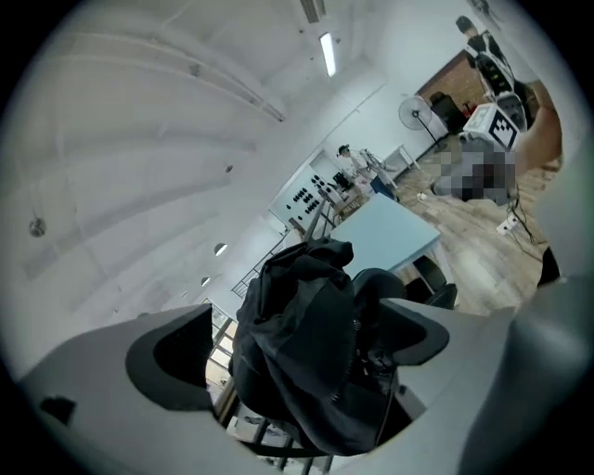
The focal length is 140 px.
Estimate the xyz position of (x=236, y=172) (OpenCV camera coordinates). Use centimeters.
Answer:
(-198.8, -208.7, 408.1)

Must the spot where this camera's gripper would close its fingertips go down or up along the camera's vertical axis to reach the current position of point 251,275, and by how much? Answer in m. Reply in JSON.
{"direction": "down", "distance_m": 1.761}

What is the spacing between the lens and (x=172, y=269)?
4.00 m

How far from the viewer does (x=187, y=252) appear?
438.3 centimetres

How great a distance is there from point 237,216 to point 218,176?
183.5cm

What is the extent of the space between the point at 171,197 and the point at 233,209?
250.6 cm

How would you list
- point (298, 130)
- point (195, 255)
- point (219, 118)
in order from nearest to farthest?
point (219, 118), point (298, 130), point (195, 255)

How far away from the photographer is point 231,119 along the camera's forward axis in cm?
221.3

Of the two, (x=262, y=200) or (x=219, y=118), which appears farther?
(x=262, y=200)

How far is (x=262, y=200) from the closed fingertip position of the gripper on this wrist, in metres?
4.85

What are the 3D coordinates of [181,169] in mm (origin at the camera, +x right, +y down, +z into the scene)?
(-2437, -1413, 2268)

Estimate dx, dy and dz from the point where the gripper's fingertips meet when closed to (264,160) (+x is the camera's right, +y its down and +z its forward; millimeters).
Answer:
(-1068, -2433, 3915)

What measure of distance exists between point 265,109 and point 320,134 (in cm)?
172.8

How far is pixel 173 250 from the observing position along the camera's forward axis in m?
3.57

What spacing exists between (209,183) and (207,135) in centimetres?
152.3

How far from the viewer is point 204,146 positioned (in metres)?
2.19

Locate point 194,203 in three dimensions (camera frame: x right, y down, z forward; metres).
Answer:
(-2.908, -0.929, 3.371)

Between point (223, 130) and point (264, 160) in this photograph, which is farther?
point (264, 160)

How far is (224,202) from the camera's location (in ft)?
15.68

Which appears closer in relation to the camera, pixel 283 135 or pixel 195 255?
pixel 283 135

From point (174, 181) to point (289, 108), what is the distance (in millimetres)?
3529

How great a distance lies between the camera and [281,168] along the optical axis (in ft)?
13.30

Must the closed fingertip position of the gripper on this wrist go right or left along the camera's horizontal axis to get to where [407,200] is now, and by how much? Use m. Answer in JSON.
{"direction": "right", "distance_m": 1.992}

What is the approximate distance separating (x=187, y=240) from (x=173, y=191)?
219.2 centimetres

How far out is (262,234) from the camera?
5.33 metres

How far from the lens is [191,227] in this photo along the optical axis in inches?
153.15

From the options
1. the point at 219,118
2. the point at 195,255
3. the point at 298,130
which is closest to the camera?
the point at 219,118
